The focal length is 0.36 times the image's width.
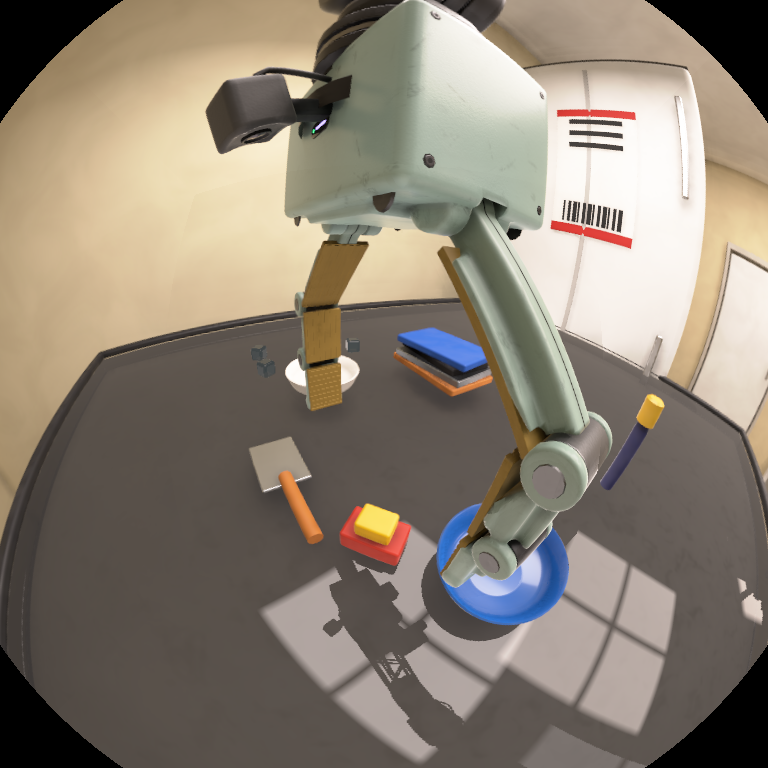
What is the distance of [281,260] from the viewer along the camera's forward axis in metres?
0.944

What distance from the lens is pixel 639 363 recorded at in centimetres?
73.2

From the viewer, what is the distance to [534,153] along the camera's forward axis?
0.072 m

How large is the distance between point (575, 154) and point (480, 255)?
4.230 feet

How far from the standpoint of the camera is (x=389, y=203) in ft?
0.220

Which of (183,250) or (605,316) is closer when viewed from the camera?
(183,250)

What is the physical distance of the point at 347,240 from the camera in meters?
0.158

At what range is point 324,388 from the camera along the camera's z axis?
249 mm

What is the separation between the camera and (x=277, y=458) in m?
0.313

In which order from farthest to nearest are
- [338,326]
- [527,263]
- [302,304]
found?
[527,263]
[338,326]
[302,304]

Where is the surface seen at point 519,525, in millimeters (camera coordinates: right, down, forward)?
(46, 48, 79)

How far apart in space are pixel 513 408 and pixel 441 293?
150.7cm

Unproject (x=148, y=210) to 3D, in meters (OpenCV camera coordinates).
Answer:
(-0.789, -0.582, 0.569)

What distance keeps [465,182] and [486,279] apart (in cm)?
3.1

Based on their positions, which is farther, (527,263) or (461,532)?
(527,263)

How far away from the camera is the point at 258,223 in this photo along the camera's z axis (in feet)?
2.710

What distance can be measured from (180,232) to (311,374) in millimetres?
927

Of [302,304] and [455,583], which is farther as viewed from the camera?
[302,304]

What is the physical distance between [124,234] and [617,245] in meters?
1.743

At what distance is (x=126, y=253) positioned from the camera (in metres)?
0.588

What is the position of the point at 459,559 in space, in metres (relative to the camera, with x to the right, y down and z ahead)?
(0.034, 0.079, 0.105)

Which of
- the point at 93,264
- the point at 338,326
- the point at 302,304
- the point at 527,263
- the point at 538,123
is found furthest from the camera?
the point at 527,263

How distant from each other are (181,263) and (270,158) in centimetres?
49.1
